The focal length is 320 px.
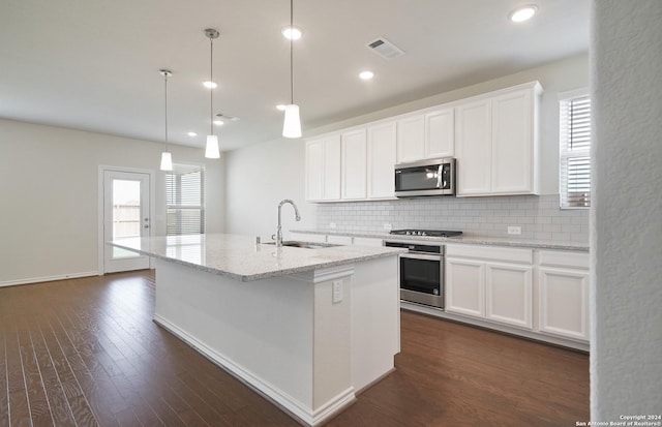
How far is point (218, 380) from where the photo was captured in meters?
2.29

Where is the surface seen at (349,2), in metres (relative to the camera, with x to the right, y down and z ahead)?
(0.13, -1.51, 2.31)

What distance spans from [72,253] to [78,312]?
8.13 feet

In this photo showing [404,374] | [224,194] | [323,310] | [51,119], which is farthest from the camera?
[224,194]

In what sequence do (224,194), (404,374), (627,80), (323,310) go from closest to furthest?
1. (627,80)
2. (323,310)
3. (404,374)
4. (224,194)

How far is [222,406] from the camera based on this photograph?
6.52 ft

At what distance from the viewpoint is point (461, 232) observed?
3.83 metres

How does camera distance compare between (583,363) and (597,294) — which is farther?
(583,363)

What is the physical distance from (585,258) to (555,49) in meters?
1.91

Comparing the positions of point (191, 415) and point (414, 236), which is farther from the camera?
point (414, 236)

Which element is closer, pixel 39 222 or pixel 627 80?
pixel 627 80

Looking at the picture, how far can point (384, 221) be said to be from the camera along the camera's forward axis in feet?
15.4

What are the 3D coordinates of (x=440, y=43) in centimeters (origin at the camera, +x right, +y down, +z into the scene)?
(97, -150, 286)

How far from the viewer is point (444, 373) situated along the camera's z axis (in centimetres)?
237

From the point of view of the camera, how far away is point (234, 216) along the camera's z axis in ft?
24.5

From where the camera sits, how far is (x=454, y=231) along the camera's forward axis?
3.91 m

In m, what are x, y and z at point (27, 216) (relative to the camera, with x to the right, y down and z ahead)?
(-4.93, 0.05, 5.23)

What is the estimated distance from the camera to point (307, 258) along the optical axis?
6.33ft

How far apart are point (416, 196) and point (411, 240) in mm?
610

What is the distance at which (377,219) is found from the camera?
4797mm

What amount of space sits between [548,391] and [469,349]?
0.69 meters

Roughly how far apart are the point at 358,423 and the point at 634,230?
6.01 ft

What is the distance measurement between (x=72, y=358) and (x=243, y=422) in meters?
1.80
